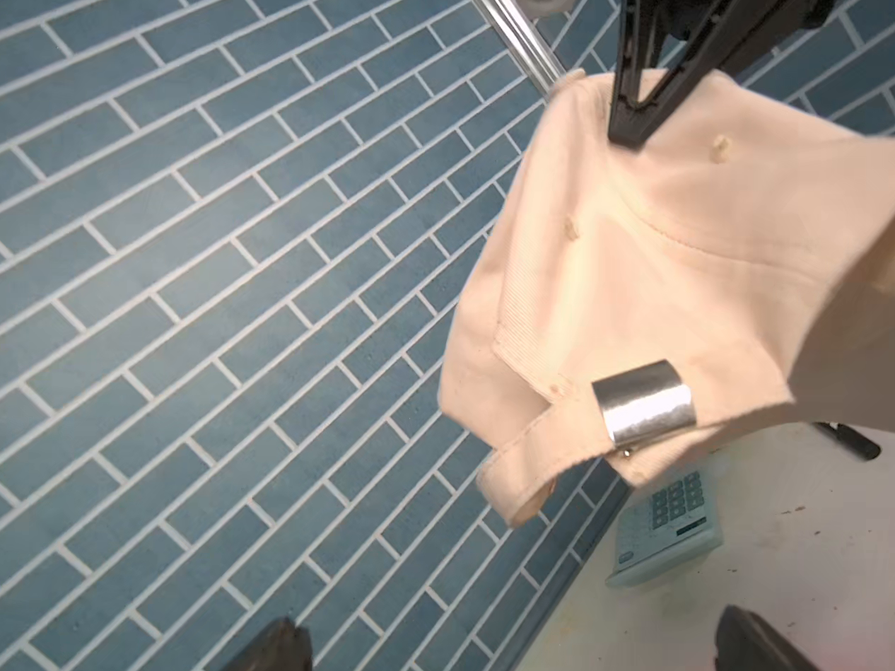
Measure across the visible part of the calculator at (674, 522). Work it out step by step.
True size ≈ 11.8 cm
Edge pixels: (616, 550), (714, 504)
Size in the image = √((714 - 616)² + (550 - 504)²) = 108 px
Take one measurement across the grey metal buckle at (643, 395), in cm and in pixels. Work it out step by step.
True size ≈ 2.1 cm
Edge pixels: (634, 368), (658, 439)
Size in the image = √((658 - 634)² + (439 - 368)²) = 75 px
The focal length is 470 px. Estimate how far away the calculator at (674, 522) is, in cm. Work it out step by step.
Distance from the camera = focal length · true size / size in the image = 470 · 11.8 / 108 = 51.4 cm
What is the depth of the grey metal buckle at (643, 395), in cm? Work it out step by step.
Distance from the camera = focal length · true size / size in the image = 470 · 2.1 / 75 = 13.2 cm
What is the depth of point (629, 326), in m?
0.163
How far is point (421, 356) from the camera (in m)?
0.590
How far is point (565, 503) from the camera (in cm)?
64.4
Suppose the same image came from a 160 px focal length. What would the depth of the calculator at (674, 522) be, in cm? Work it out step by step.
Distance from the camera = focal length · true size / size in the image = 160 · 11.8 / 108 = 17.5 cm
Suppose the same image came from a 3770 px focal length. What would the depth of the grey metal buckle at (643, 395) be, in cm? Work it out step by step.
Distance from the camera = focal length · true size / size in the image = 3770 · 2.1 / 75 = 105.6 cm
